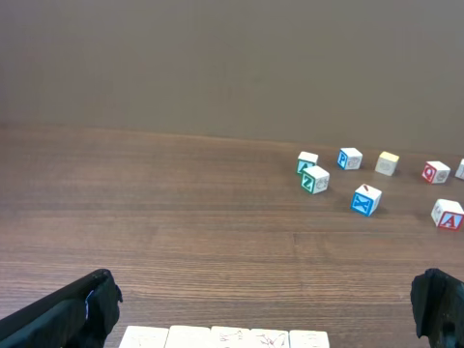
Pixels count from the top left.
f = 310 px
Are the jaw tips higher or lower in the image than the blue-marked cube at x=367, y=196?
lower
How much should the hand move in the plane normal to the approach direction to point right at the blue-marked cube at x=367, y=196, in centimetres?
13.4cm to the right / 14.4cm down
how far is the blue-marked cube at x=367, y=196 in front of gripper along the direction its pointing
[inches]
around 11.9in
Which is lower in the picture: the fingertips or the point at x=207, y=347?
the point at x=207, y=347
